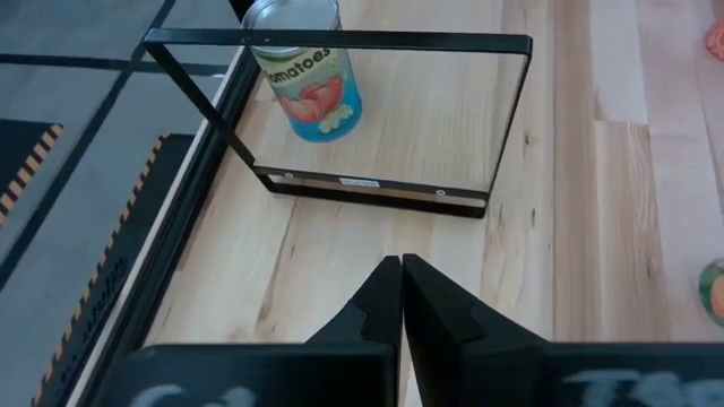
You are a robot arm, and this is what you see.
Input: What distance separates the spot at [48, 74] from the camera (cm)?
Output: About 185.3 cm.
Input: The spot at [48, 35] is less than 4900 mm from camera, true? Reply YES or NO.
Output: YES
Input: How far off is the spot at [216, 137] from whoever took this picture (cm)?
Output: Approximately 38.9 cm.
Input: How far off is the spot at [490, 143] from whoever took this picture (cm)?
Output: The depth is 29.9 cm.
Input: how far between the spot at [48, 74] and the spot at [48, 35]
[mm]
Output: roughly 329 mm
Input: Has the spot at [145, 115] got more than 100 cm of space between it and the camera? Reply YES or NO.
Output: YES
